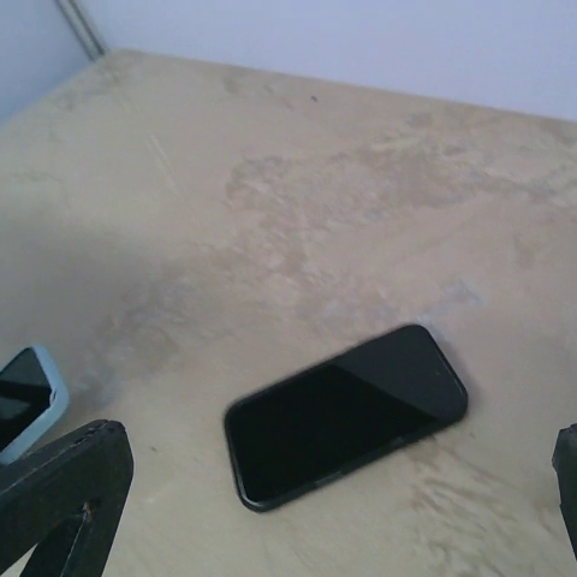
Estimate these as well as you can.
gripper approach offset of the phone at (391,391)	0.17m
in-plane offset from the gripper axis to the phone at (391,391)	0.03m to the right / 0.12m down
